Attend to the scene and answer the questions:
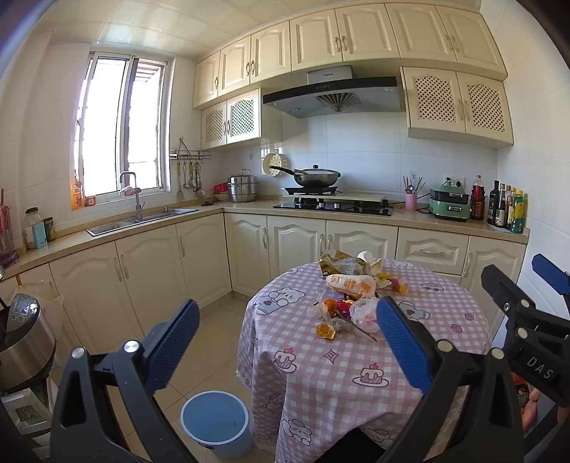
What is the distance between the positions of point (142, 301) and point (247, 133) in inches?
59.15

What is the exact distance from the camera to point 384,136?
56.45 inches

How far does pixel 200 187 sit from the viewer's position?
6.700 feet

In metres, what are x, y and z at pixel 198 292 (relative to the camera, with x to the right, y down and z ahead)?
(-0.652, 0.405, 1.485)

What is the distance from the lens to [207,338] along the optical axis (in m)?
1.306

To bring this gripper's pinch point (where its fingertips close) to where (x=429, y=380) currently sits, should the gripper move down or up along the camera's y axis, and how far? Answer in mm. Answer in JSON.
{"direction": "down", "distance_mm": 20}

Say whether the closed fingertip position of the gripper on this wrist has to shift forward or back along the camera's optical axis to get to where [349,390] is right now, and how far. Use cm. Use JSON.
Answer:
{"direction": "forward", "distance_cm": 11.9}

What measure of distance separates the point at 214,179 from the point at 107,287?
1592 millimetres

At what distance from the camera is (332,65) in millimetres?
1100

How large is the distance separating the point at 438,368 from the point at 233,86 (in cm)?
202.2

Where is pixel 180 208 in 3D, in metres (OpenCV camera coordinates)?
(-0.975, -0.265, 1.831)

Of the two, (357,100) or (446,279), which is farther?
(357,100)

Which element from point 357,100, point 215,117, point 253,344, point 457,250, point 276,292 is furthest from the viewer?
point 215,117

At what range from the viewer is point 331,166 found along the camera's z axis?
5.615 feet

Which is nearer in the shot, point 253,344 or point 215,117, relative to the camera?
point 253,344

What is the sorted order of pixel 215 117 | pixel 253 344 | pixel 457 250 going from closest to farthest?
pixel 253 344
pixel 457 250
pixel 215 117

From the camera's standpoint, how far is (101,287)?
841 millimetres

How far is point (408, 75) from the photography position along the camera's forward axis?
94.6 centimetres

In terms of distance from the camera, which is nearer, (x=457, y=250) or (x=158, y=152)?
(x=457, y=250)

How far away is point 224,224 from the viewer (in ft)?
5.445

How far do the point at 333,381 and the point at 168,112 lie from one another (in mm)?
2242

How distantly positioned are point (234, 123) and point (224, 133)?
5.49 inches

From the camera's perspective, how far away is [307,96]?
3.956ft

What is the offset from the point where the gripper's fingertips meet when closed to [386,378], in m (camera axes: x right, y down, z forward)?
(0.152, 0.179, 0.127)

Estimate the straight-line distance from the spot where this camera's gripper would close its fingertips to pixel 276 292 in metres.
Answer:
0.434

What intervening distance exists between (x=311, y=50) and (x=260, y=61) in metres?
0.437

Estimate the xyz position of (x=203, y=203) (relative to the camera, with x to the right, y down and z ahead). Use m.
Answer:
(-0.814, -0.330, 2.009)
